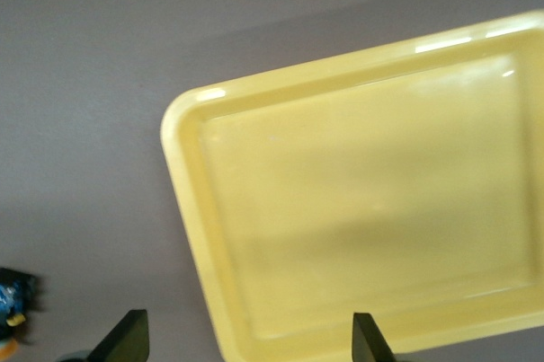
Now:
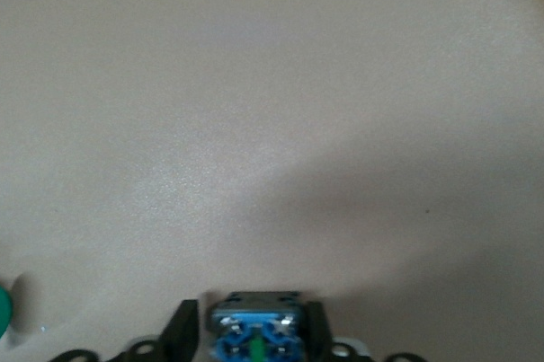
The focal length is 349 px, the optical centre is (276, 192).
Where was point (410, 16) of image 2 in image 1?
[105, 165]
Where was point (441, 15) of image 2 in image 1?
[119, 169]
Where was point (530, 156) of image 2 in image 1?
[144, 244]
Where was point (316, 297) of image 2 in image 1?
[38, 279]
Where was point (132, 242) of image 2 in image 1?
out of view
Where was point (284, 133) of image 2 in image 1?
[35, 201]
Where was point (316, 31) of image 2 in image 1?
[59, 157]
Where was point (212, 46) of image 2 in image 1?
[4, 146]
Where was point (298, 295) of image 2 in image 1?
[28, 276]
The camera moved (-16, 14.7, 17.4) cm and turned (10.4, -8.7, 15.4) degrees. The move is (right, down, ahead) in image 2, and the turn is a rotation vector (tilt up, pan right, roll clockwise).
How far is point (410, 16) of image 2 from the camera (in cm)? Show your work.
In image 1: (105, 165)
Lens distortion: small
With the camera's turn undone = (105, 165) rotated by (-10.4, 8.7, -15.4) degrees = (172, 265)
Disparity in y = 265 - 16 = 249 px
Pixels from centre = 265 - 192 = 73 px
Depth = (focal length * move down - pixels from centre * move ahead) / disparity = (349 * 14.7 - 73 * 17.4) / 249 = (5130.3 - 1270.2) / 249 = 3860.1 / 249 = 15.5 cm
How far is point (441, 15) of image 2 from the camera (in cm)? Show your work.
In image 1: (119, 169)
Lens distortion: small
With the camera's turn undone = (119, 169) rotated by (-10.4, 8.7, -15.4) degrees = (185, 266)
Disparity in x = 185 - 441 = -256 px
Pixels from centre = 185 - 276 = -91 px
Depth = (focal length * move right - pixels from centre * move ahead) / disparity = (349 * (-16) - (-91) * 17.4) / (-256) = (-5584 - (-1583.4)) / (-256) = -4000.6 / (-256) = 15.6 cm
